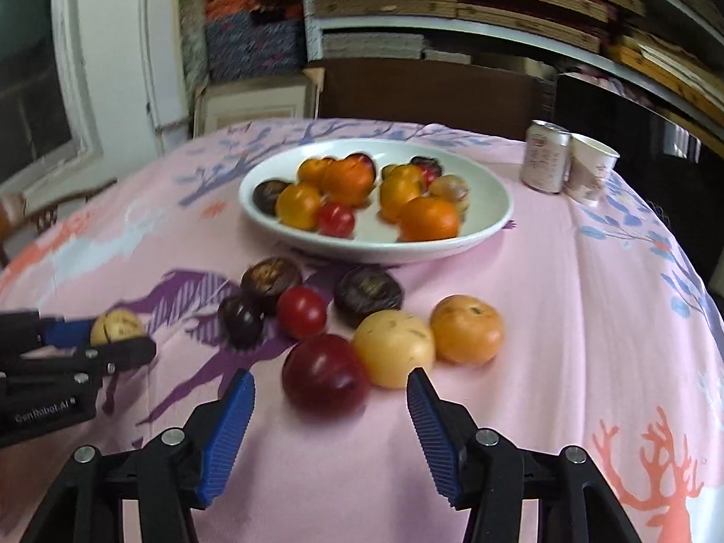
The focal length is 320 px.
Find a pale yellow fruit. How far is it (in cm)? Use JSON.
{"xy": [393, 348], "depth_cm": 14.6}
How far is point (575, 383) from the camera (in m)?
0.142
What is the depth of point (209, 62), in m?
1.209
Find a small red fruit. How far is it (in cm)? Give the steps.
Location: (302, 310)
Edges: (276, 313), (327, 313)
Size in pixels = 327 − 276 = 51 px
Actual size ≈ 2.8 cm
Distance from the camera = focal length × actual size / size in pixels = 320 × 2.8 / 51 = 17.6 cm
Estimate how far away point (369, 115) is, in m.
1.059
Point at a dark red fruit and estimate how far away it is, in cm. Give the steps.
Location: (326, 375)
Edges: (304, 341), (342, 417)
Size in pixels = √((342 − 304)² + (417 − 341)²) = 85 px
Actual size ≈ 3.8 cm
Distance from the camera = focal length × actual size / size in pixels = 320 × 3.8 / 85 = 14.3 cm
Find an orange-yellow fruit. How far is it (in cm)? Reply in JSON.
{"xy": [467, 330], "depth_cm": 15.2}
